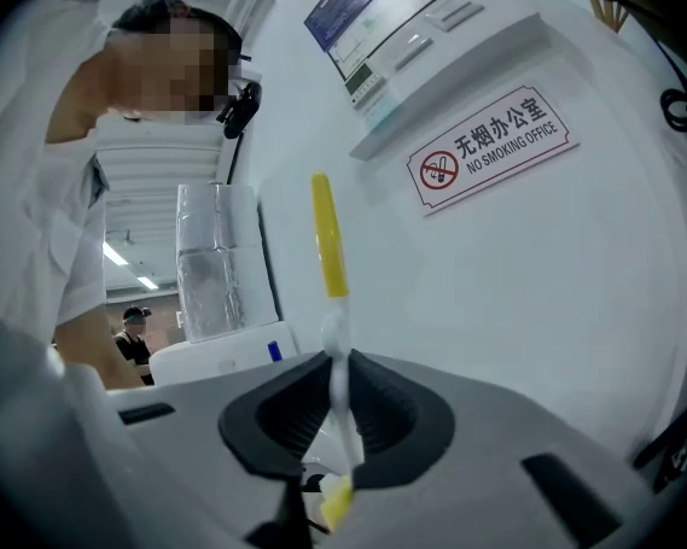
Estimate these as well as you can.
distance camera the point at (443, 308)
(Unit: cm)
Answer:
Approximately 27.4 centimeters.
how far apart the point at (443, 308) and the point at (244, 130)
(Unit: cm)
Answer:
My estimate is 169.8 centimeters.
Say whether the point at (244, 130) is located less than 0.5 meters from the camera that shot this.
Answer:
No.
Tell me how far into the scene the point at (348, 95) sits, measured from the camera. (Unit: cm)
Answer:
27.9 centimeters, roughly.
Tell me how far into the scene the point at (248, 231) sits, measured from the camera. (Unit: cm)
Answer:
It's roughly 74.2 centimeters from the lens.
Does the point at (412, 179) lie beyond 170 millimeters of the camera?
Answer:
Yes.
